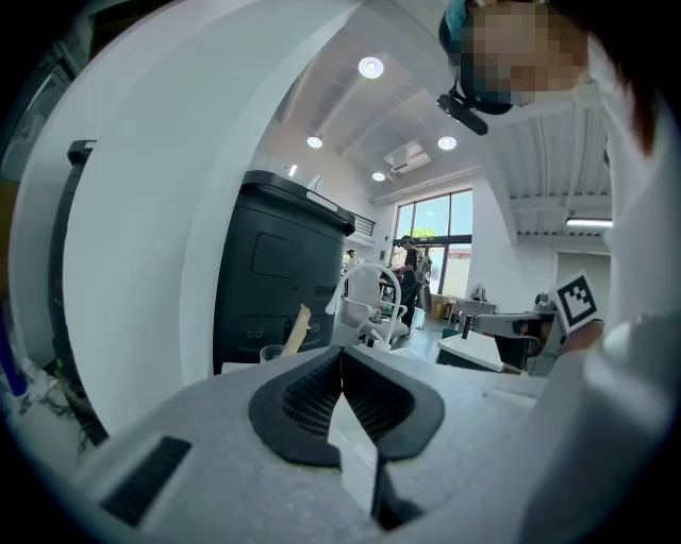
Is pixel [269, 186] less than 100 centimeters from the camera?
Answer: Yes
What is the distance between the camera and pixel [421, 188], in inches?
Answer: About 208.1 inches from the camera.
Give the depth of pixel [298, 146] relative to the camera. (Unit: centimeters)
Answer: Its depth is about 461.5 centimeters.
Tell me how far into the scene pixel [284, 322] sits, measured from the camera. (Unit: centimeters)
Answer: Somewhere near 52.4 centimeters.
